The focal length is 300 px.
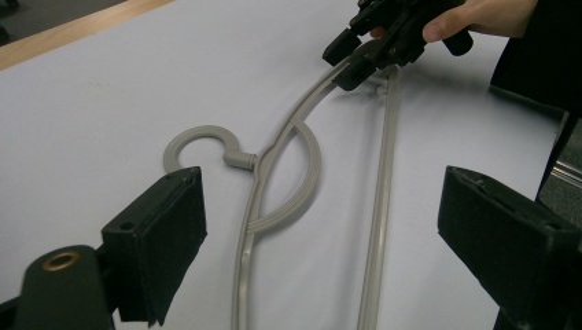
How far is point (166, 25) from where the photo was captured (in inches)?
15.39

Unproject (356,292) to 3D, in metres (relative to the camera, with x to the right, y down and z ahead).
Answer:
(0.042, 0.083, 0.195)

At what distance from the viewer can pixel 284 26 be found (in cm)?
40.0

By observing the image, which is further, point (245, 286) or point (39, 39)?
point (39, 39)

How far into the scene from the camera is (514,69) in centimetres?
29.1

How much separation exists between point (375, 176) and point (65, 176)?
256 millimetres

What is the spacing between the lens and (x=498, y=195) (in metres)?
0.076

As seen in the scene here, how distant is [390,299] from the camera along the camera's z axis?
19.3 cm

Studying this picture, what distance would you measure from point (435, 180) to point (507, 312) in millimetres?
195

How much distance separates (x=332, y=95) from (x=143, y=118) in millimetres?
191

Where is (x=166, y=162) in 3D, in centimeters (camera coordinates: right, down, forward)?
(-10.5, -0.2, 25.1)

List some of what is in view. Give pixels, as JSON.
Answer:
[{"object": "hanger", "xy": [277, 149]}]

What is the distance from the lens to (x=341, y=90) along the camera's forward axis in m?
0.322

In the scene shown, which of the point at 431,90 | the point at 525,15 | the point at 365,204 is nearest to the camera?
the point at 365,204

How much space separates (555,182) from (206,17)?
130.3cm

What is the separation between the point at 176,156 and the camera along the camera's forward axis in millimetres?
258

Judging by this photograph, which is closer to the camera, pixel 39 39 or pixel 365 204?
pixel 365 204

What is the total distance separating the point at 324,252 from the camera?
211mm
